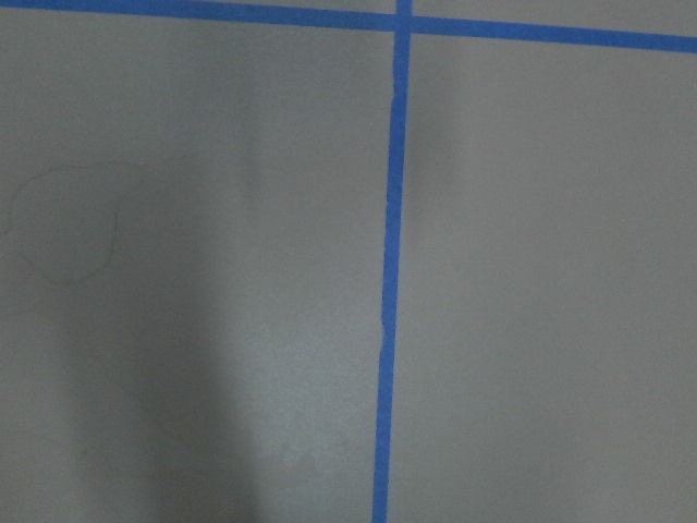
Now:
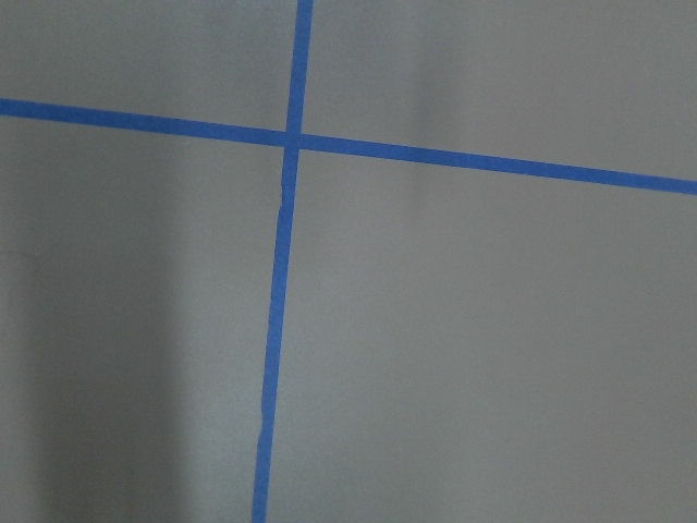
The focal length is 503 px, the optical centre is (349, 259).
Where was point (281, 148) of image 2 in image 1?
[391, 33]
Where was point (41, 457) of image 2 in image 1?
[156, 382]
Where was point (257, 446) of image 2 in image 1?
[379, 363]
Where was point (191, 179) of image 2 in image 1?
[297, 72]
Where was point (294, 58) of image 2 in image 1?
out of view
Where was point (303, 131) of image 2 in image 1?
[414, 12]
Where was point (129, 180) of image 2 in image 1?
[232, 77]
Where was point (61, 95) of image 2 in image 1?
out of view
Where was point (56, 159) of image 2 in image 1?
[155, 58]
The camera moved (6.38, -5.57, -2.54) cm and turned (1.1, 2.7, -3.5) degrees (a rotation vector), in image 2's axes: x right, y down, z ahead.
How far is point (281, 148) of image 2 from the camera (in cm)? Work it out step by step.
In image 1: (391, 33)
Lens distortion: small
With the camera's turn undone = (391, 33) rotated by (-1.1, -2.7, 3.5) degrees = (380, 47)
Disparity in y = 47 - 148 = -101 px
Pixels from centre = 47 - 259 = -212 px
Depth = (focal length × move down - pixels from centre × move ahead) / disparity = (503 × (-5.57) - (-212) × (-2.54)) / (-101) = (-2801.71 - 538.48) / (-101) = -3340.19 / (-101) = 33.1 cm
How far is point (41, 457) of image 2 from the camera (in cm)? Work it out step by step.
In image 1: (156, 382)
Lens distortion: small
With the camera's turn undone = (156, 382) rotated by (-1.1, -2.7, 3.5) degrees = (120, 382)
Disparity in x = 120 - 41 = 79 px
Pixels from centre = 120 - 349 = -229 px
Depth = (focal length × move right - pixels from centre × move ahead) / disparity = (503 × 6.38 - (-229) × (-2.54)) / 79 = (3209.14 - 581.66) / 79 = 2627.48 / 79 = 33.3 cm
